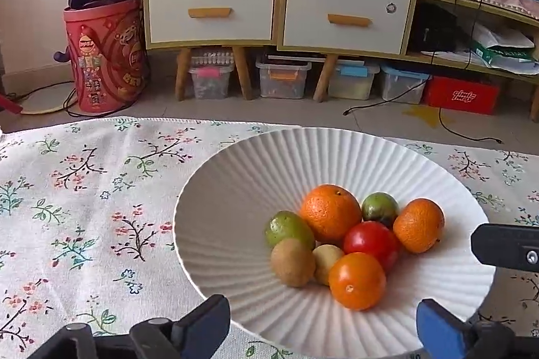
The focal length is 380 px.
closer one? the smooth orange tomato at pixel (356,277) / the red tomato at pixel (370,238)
The smooth orange tomato.

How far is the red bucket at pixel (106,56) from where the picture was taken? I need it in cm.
94.7 centimetres.

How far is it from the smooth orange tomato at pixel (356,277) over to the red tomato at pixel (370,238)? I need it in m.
0.040 metres.

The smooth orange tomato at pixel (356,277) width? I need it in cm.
3.2 centimetres.

